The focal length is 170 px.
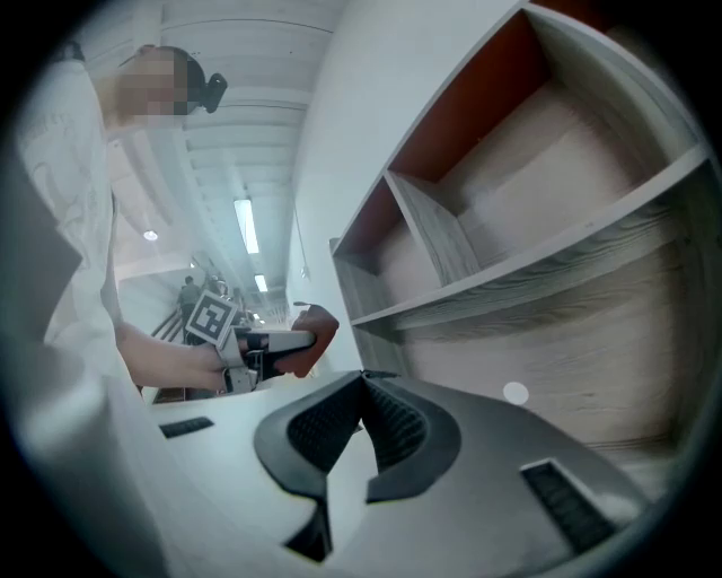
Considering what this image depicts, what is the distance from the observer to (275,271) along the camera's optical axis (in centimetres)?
383.9

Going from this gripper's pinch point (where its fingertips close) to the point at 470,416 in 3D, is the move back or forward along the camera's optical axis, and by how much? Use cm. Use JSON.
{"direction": "back", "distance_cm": 5.5}

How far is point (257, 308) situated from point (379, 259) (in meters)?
3.93

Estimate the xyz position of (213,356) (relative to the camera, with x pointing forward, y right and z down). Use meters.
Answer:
(0.189, -0.213, 0.102)

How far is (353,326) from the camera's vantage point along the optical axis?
0.46 metres

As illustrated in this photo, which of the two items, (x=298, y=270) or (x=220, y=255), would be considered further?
(x=220, y=255)

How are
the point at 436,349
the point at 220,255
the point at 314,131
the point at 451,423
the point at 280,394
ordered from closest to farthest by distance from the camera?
the point at 451,423 → the point at 280,394 → the point at 436,349 → the point at 314,131 → the point at 220,255

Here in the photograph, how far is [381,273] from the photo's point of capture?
521 millimetres

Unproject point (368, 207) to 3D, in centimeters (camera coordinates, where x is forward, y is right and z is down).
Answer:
(33.4, 1.4, -16.3)

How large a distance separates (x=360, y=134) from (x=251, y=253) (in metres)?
2.77

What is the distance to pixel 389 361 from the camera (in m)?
0.47

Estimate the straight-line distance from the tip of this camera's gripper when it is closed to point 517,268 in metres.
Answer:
0.16

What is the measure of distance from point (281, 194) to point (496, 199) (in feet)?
8.23

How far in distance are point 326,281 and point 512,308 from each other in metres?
0.98

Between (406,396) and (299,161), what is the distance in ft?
6.39

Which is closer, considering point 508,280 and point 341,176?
point 508,280

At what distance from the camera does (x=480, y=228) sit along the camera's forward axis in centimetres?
25.4

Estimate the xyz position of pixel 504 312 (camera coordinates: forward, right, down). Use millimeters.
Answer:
(232, 239, 44)

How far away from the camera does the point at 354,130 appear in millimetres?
534

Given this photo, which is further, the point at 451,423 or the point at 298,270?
the point at 298,270

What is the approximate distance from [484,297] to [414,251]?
19.2 centimetres

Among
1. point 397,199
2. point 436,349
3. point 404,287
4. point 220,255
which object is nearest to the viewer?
point 397,199

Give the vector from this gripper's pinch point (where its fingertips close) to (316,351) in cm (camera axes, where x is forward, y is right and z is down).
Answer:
(16.1, -6.8, 5.7)

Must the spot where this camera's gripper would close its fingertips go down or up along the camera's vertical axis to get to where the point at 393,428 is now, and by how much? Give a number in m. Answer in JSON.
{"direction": "down", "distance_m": 0.021}

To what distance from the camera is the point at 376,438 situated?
0.275ft

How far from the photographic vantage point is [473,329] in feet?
0.94

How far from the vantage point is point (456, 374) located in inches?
12.95
